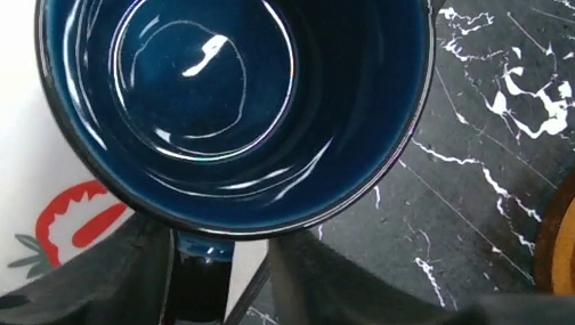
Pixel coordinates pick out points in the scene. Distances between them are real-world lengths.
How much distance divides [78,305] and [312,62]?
9.6 cm

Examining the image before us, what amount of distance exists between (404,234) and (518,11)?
110mm

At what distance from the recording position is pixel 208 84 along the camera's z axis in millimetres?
144

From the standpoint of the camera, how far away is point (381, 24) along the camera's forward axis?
12.1 centimetres

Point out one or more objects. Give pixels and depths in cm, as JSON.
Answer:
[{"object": "navy cup", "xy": [233, 45], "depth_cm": 14.4}]

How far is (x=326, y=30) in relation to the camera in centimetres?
13.5

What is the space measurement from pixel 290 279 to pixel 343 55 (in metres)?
0.06

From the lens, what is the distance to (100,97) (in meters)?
0.12

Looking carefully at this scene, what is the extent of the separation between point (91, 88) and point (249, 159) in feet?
0.16

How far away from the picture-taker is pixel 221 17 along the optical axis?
0.14 metres

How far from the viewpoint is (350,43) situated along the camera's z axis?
13.0cm

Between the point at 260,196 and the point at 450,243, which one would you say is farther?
the point at 450,243

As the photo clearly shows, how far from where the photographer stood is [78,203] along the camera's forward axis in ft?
0.58

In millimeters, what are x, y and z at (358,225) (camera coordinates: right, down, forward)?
(30, 27, 218)

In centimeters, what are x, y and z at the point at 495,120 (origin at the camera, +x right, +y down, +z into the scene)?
(9.1, -1.9, 23.1)

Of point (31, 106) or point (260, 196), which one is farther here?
point (31, 106)

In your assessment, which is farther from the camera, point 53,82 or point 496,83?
point 496,83

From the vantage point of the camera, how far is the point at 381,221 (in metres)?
0.22
